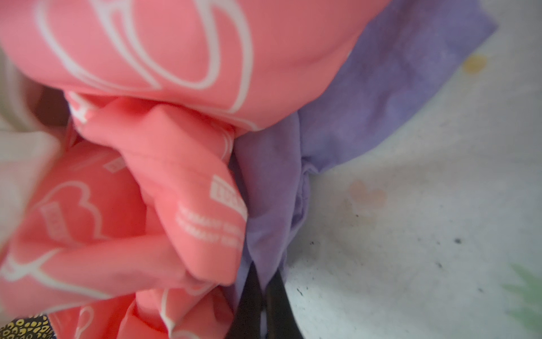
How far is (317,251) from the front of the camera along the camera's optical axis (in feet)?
0.36

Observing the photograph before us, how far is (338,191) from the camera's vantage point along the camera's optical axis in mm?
99

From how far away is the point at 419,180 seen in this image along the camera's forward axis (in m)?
0.08

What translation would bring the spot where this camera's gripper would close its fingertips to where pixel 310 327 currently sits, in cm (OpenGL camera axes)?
(2.9, -4.4, -2.3)

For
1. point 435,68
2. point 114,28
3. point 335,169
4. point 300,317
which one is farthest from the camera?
point 300,317

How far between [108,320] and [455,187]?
0.21 m

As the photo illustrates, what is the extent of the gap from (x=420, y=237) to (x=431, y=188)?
0.02 m

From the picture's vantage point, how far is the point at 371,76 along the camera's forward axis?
2.84 inches

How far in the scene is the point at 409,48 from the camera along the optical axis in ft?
0.21

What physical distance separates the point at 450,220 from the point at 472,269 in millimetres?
18

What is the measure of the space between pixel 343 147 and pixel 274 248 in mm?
52

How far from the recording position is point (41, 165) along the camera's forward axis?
67mm

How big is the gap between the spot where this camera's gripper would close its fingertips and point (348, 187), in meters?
0.06

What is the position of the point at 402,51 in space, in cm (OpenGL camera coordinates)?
(4.7, 3.6, -6.5)

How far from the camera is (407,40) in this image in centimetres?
6.3

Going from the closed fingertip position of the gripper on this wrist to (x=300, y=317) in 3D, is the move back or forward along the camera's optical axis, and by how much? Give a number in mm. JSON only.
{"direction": "forward", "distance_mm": 27}

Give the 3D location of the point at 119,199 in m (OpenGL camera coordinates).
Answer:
(-0.056, -0.013, -0.074)

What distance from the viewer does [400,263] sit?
8.5 centimetres

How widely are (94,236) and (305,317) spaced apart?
0.395 ft

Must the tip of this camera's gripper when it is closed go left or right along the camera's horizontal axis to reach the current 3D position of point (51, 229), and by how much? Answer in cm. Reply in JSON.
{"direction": "left", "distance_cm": 6.4}

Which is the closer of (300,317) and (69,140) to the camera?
(69,140)

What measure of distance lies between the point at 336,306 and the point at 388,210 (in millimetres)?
61

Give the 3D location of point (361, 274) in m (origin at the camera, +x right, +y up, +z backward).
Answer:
(0.049, -0.053, -0.096)

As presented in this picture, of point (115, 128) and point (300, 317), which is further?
point (300, 317)

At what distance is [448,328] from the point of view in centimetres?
7.7

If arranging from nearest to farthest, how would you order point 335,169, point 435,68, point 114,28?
point 114,28, point 435,68, point 335,169

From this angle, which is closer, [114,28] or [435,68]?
[114,28]
